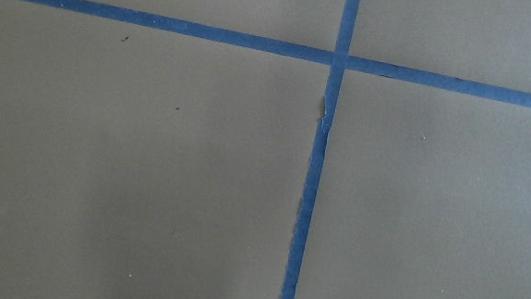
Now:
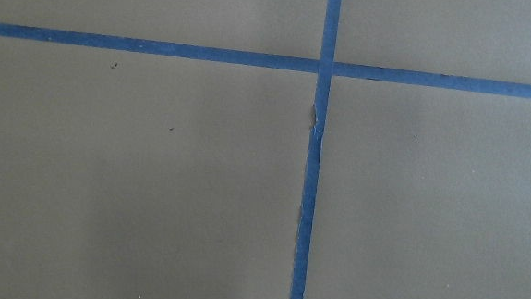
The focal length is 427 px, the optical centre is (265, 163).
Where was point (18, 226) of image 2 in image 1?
[14, 193]
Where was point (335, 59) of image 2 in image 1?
[350, 53]
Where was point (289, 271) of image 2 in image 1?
[284, 262]
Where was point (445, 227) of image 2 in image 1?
[445, 232]
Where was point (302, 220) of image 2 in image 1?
[301, 212]
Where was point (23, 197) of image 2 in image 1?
[21, 164]
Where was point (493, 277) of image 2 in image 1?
[488, 286]
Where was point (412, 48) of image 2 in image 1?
[428, 48]
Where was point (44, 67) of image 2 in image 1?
[54, 33]
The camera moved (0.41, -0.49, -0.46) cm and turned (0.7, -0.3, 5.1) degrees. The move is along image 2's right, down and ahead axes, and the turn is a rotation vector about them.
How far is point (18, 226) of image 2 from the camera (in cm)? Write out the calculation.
In image 1: (14, 193)
Lens distortion: small
With the camera's turn undone = (14, 193) rotated by (-0.7, 0.3, -5.1) degrees = (21, 220)
Parallax in y = 220 - 226 = -6 px, too small to triangulate
Depth ≈ 32.6 cm
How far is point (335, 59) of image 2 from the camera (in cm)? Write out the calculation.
In image 1: (350, 53)
Lens distortion: small
With the camera's turn undone = (350, 53) rotated by (-0.7, 0.3, -5.1) degrees = (342, 51)
Parallax in y = 51 - 59 = -8 px, too small to triangulate
Depth ≈ 32.3 cm
